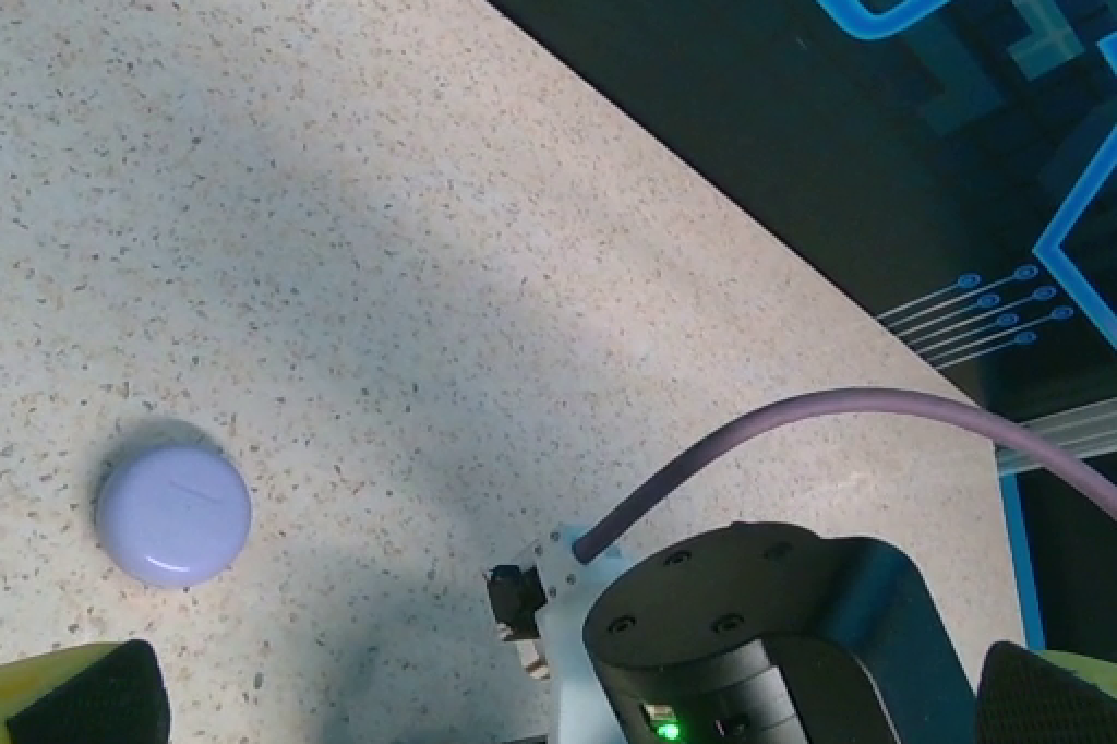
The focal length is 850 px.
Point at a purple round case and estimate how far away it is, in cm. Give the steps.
Location: (173, 507)
Opposite edges: (94, 513), (251, 513)
Size in the image = 251 - 94 = 157 px
True size ~ 4.9 cm
Distance from the camera = focal length * true size / size in the image = 850 * 4.9 / 157 = 26.5 cm
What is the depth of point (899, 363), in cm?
76.9
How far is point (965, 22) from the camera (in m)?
0.505
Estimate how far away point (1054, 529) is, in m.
0.866
